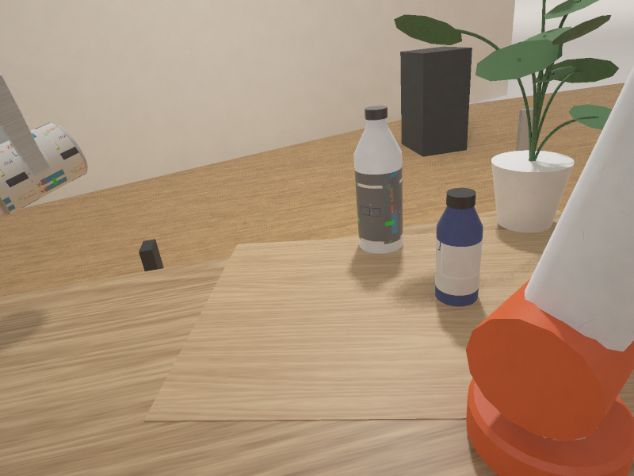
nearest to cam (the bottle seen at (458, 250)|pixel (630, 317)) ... pixel (630, 317)
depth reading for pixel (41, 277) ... 216.2cm
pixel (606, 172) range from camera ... 21.5cm
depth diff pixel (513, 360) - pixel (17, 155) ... -22.8cm
